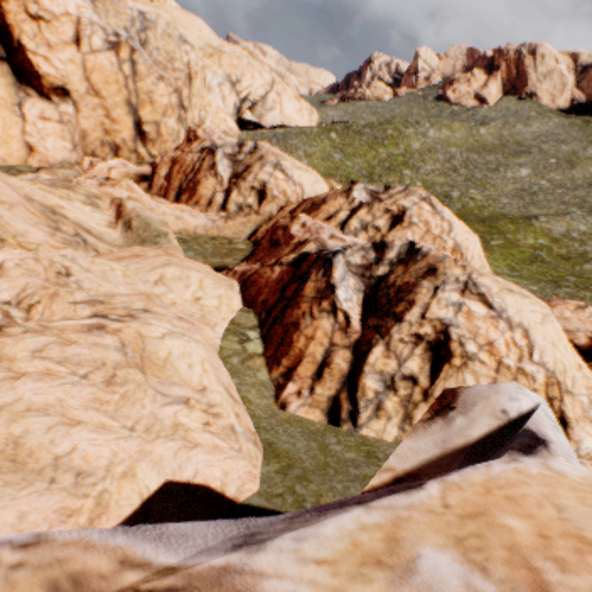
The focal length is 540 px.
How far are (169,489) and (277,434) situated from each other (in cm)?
527

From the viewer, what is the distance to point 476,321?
1868cm

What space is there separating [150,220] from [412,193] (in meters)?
16.3

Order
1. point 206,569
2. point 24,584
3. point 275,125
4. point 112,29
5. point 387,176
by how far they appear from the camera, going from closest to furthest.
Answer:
point 24,584 → point 206,569 → point 112,29 → point 387,176 → point 275,125

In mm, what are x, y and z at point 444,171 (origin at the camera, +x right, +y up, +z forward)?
(21378, 17292, 77981)

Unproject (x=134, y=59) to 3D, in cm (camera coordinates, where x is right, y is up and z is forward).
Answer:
(-1566, 2309, 6174)

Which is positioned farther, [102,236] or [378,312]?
[102,236]

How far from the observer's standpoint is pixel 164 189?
51565 mm

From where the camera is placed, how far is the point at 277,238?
28.9m

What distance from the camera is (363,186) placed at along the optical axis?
127ft

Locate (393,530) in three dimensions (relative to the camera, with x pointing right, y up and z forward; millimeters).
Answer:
(778, -1865, 4007)

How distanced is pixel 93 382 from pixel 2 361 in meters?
1.94

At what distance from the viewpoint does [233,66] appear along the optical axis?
260 ft

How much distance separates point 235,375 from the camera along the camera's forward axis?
1961 centimetres

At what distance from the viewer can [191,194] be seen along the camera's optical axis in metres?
48.2

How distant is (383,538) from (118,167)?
5767 cm

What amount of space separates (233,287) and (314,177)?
2720cm

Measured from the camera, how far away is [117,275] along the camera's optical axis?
70.1ft

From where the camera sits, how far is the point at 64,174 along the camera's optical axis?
50.2 meters

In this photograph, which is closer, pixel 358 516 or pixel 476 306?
pixel 358 516

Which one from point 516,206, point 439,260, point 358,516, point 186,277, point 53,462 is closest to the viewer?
point 358,516

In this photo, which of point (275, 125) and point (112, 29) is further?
point (275, 125)

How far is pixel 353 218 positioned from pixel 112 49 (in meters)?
38.9
